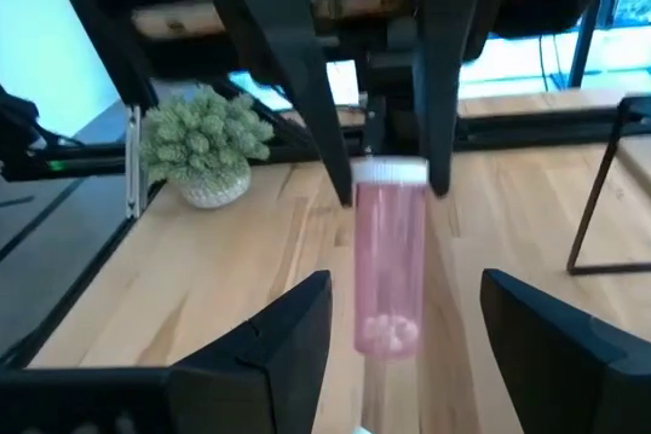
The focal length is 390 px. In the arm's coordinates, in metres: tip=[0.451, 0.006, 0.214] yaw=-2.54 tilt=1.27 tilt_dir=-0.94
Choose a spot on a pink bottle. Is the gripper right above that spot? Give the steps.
Pink bottle: at (390, 272)
Going straight down, the gripper lands at: (415, 341)
Offset right in the picture ≈ -0.007 m
Offset up in the picture ≈ 0.017 m
Picture right, in the arm's axes = (cos(yaw), sin(yaw)) = (cos(-2.54), sin(-2.54)) = (-0.824, -0.566)
Picture up, in the arm's axes = (-sin(yaw), cos(yaw)) = (0.566, -0.824)
Move = offset right × picture right + offset up × picture up = -0.007 × (-0.824, -0.566) + 0.017 × (0.566, -0.824) = (0.015, -0.010) m
Goal = tip + move = (0.451, 0.006) + (0.015, -0.010) = (0.466, -0.004) m
Distance to move = √(0.015² + (-0.010)²) = 0.018 m
Lined up (within 0.02 m)? 0.018 < 0.02, so yes
